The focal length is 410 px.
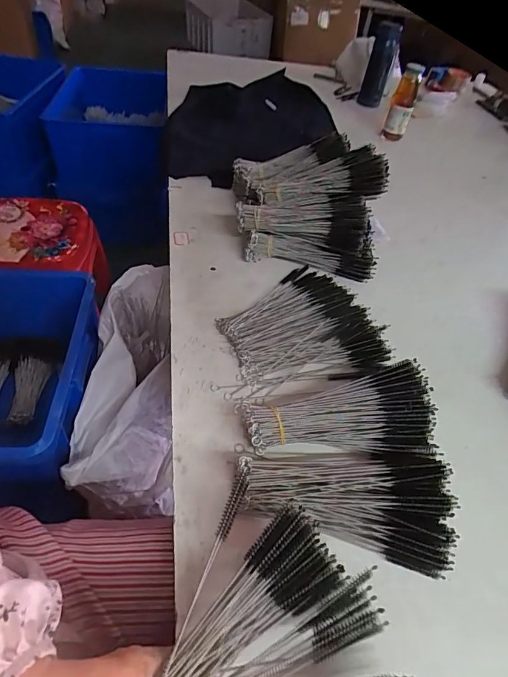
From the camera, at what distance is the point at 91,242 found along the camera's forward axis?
107.5 cm

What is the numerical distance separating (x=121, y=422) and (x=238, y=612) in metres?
0.423

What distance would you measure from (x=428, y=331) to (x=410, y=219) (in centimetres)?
30.7

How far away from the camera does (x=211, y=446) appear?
0.433 meters

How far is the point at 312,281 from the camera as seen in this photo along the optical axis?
621 mm

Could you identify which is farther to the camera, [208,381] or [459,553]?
[208,381]

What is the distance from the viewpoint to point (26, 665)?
221mm

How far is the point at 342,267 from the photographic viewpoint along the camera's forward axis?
63.8cm

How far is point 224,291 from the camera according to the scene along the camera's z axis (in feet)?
1.972

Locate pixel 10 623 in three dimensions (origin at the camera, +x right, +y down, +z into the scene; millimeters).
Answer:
(-139, 162, 232)

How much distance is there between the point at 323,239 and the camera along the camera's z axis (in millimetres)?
619

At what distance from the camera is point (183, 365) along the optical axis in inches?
19.96

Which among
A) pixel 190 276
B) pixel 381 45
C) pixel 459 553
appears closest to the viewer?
pixel 459 553

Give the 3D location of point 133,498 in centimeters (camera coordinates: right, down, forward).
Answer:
(-21.1, 28.1, 72.0)

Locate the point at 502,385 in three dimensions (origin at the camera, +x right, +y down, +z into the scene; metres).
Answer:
(0.323, 0.061, 0.534)

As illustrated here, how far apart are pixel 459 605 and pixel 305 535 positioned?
170 millimetres

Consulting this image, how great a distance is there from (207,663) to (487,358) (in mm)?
492

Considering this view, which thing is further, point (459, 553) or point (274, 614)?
point (459, 553)

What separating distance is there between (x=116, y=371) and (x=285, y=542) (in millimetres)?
543

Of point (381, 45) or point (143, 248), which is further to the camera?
point (143, 248)

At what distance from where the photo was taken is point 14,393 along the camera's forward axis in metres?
0.869

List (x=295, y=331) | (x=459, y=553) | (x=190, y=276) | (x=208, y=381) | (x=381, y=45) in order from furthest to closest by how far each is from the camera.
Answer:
(x=381, y=45)
(x=190, y=276)
(x=295, y=331)
(x=208, y=381)
(x=459, y=553)

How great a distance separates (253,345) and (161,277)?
41.9 cm
